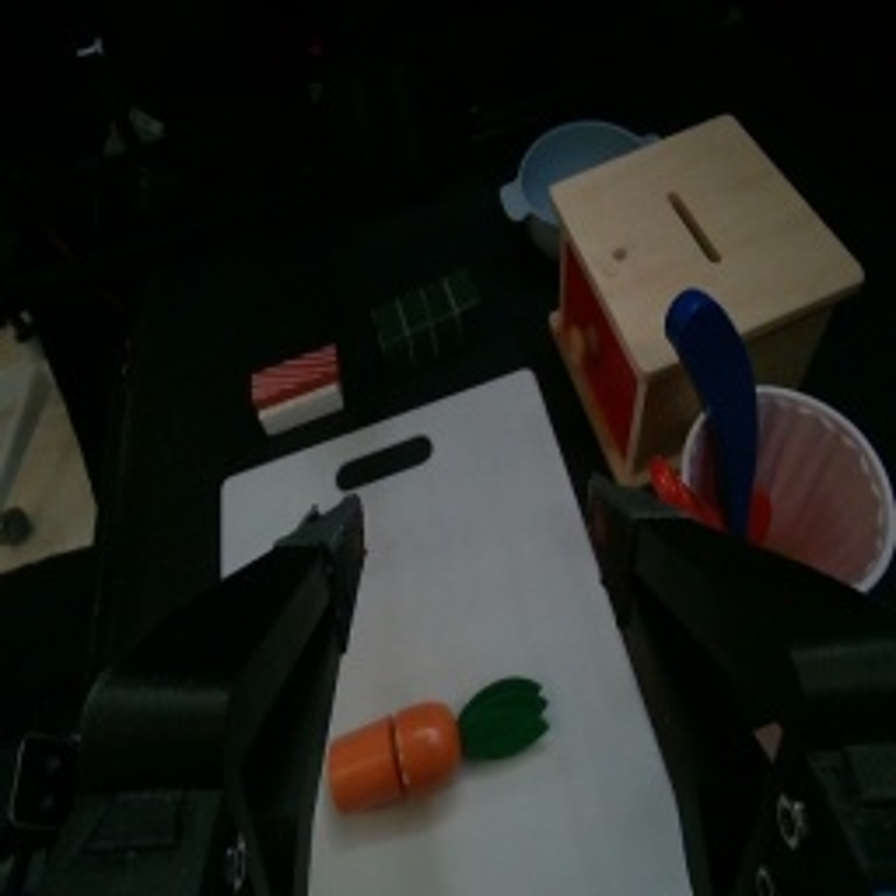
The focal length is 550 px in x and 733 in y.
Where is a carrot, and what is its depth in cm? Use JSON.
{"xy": [404, 754], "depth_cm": 31.8}
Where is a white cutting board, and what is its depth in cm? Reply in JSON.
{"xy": [439, 561], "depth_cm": 41.2}
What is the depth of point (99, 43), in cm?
66.5
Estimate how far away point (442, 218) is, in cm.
59.7
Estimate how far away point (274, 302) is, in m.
0.57
